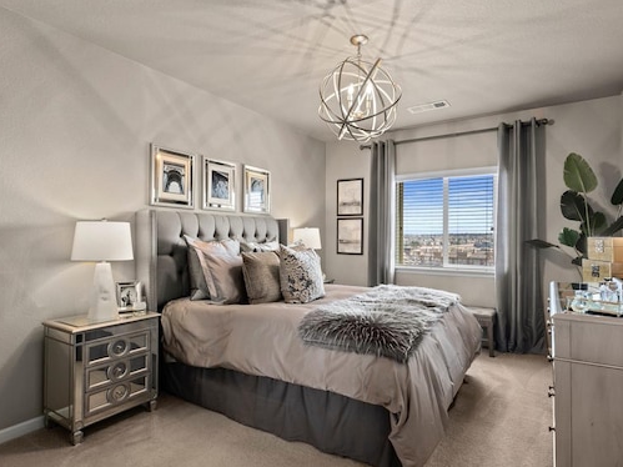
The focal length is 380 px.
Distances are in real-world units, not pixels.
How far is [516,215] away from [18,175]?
4344mm

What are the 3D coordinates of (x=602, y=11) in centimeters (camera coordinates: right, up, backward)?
(181, 138, -229)

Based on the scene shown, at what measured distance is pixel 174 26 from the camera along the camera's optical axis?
2.55 m

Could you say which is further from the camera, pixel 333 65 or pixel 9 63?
pixel 333 65

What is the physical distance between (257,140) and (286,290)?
2.11 meters

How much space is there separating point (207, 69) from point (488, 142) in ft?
10.3

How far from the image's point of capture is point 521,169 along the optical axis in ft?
13.1

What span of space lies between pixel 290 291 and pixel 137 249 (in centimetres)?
128

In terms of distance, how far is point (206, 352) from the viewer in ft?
8.67

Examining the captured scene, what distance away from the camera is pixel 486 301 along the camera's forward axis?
4311mm

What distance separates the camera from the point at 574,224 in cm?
384

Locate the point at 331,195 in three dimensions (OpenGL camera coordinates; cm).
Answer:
(29, 55, -544)

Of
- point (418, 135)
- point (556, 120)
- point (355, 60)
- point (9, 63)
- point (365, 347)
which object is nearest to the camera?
point (365, 347)

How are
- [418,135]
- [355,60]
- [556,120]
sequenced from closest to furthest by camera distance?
[355,60] → [556,120] → [418,135]

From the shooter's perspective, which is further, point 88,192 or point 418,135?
point 418,135

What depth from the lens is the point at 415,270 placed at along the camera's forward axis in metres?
4.78

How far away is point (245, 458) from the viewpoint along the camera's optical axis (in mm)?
2095

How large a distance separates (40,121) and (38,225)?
0.68m

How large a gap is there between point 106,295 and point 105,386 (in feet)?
1.86

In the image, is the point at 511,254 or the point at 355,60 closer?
the point at 355,60

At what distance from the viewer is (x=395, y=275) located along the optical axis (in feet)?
16.1

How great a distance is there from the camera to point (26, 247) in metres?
2.46

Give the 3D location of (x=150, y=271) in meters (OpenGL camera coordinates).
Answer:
(-1.24, -0.29, -2.96)
